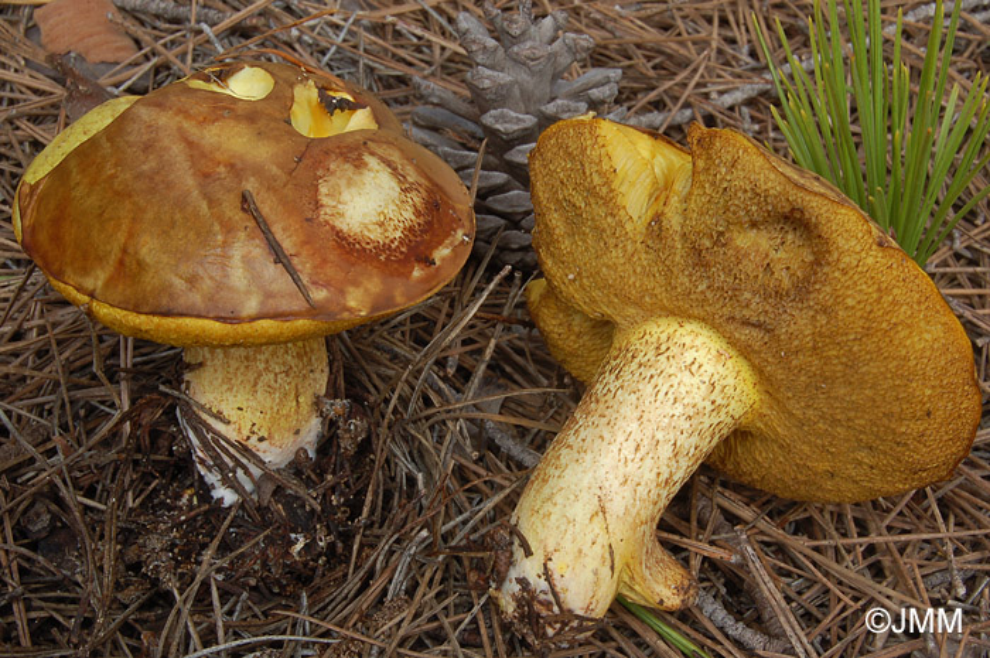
1. What's the distance to the mushroom cap @ (201, 228) from the camera position?
approx. 234 millimetres
2. Compute the depth of the twig @ (275, 244) in camera coordinates.
approx. 235 millimetres
3. How far into the scene is the upturned mushroom @ (714, 355), counting from the camera?
approx. 264 millimetres
4. Could you estimate how far the mushroom stem @ (622, 477) is from the camera?
approx. 260 millimetres
5. the depth at the spot at pixel (111, 228)?
approx. 236 millimetres
6. How far does the camera sit from the spot at pixel (473, 167)?
approx. 322 millimetres
7. distance camera the spot at pixel (378, 338)
approx. 330 millimetres
8. Based on this photo, what's the distance between the mushroom cap @ (201, 228) and the twig @ (275, 244)?
approx. 16 millimetres
